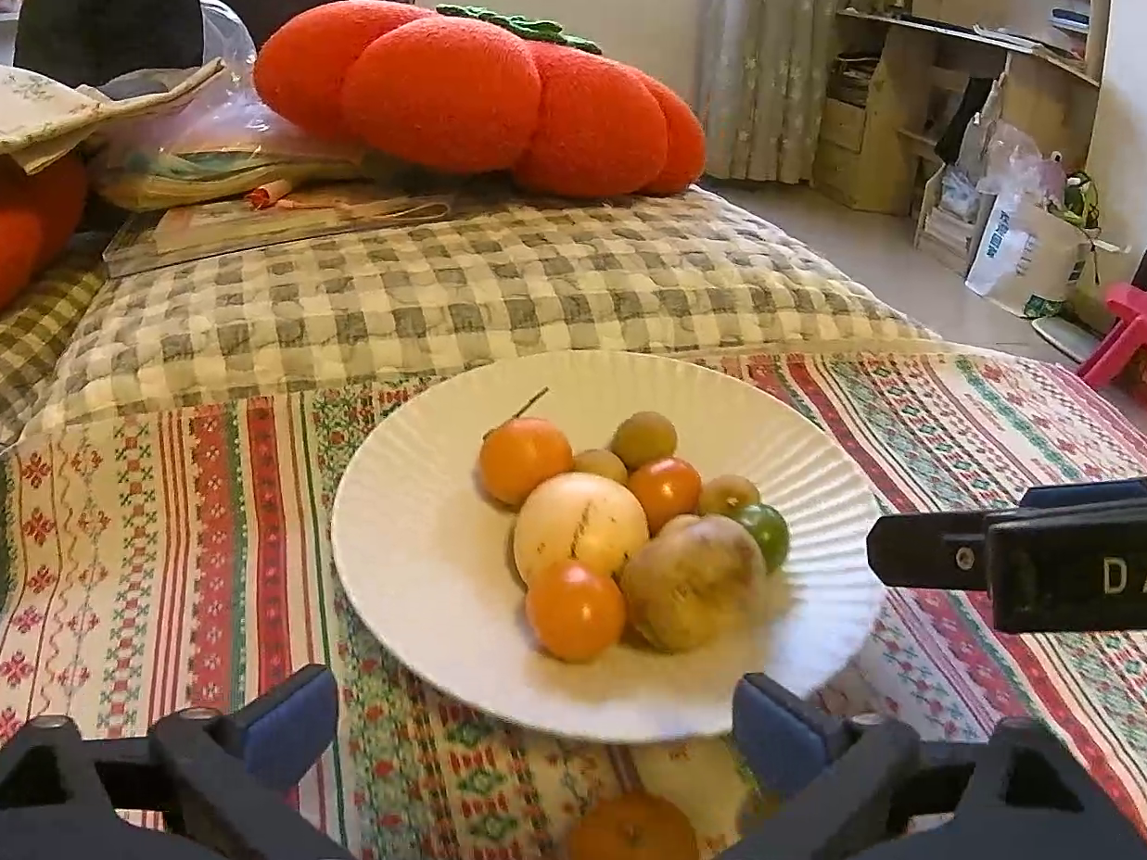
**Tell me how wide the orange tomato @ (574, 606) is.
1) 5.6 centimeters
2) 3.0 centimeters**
2

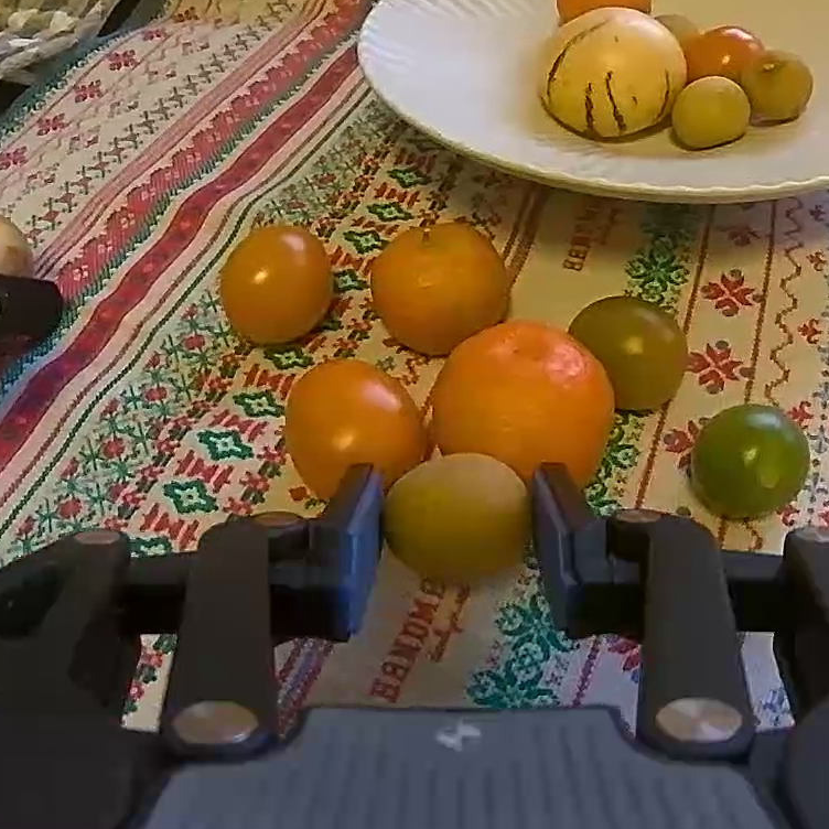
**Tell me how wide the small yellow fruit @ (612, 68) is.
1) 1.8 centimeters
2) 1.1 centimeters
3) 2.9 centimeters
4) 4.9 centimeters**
4

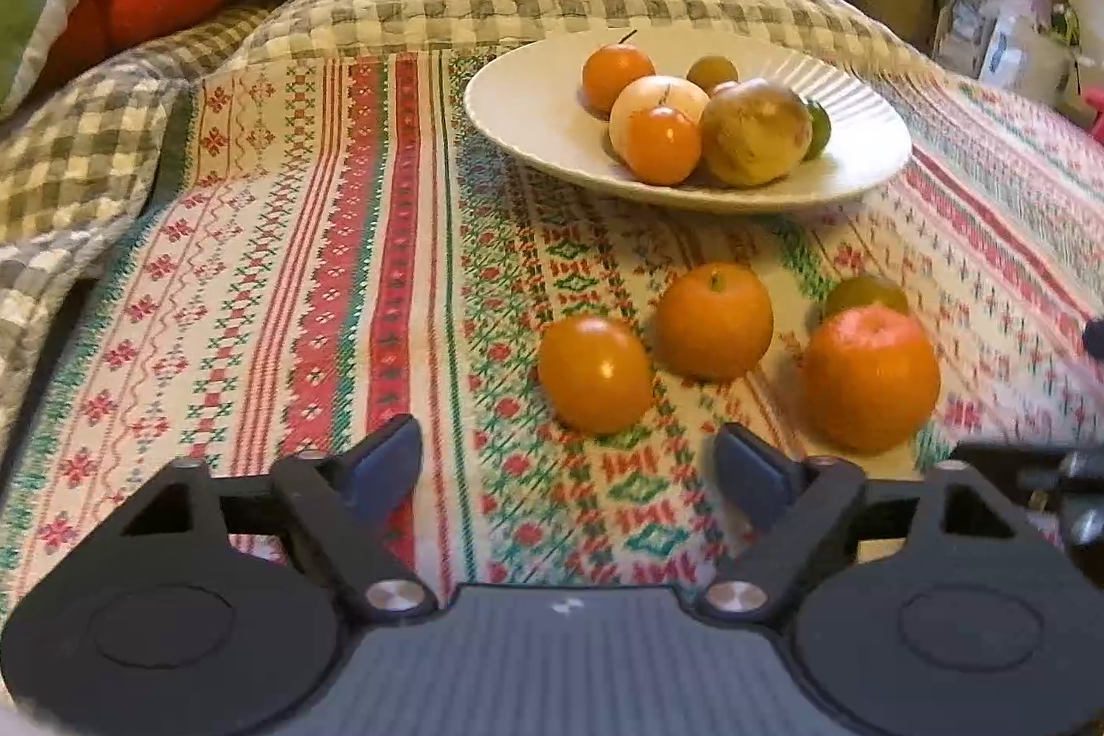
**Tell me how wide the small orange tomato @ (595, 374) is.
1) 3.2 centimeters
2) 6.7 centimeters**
1

